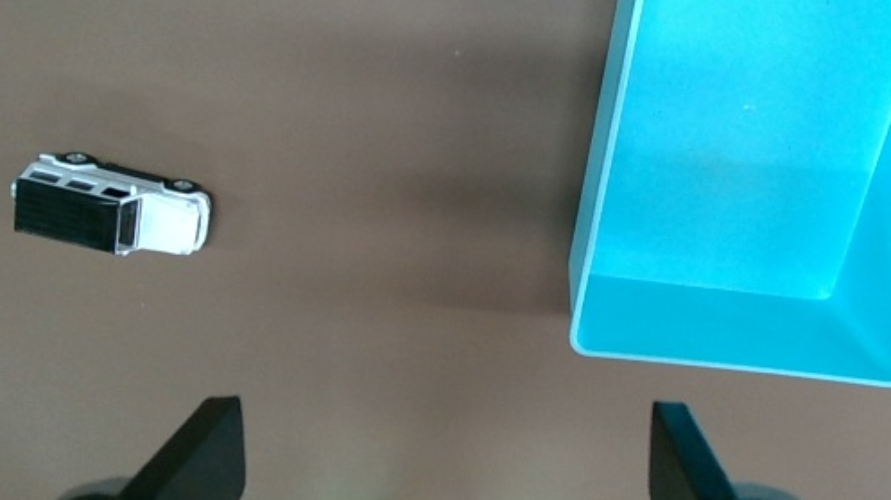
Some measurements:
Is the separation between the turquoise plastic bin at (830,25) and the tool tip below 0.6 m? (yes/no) yes
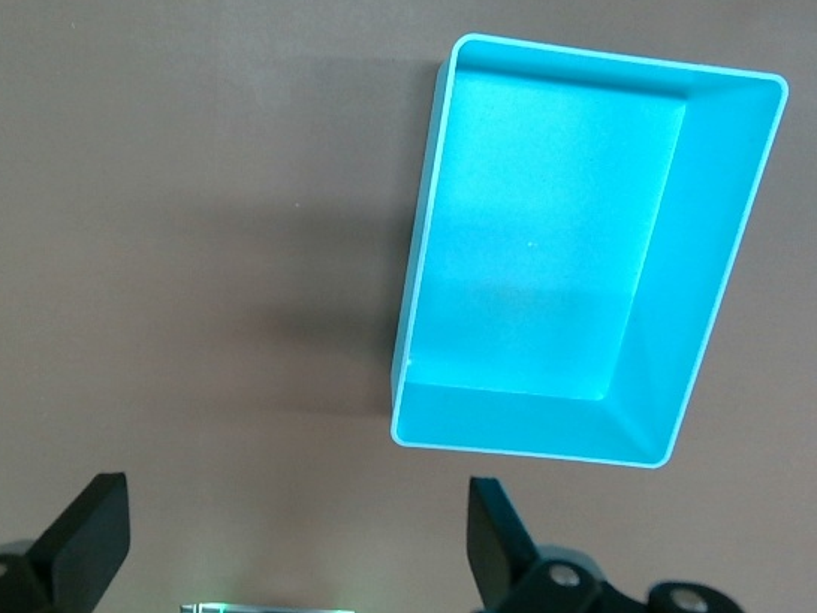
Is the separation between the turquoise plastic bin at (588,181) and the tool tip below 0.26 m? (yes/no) no
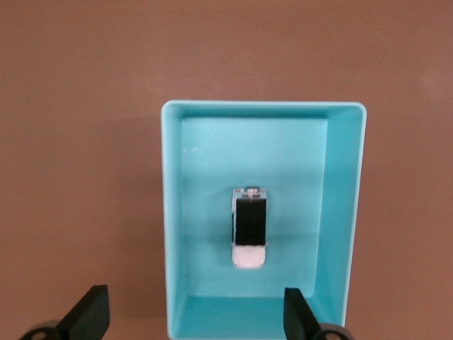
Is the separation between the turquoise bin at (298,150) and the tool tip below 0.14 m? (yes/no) no
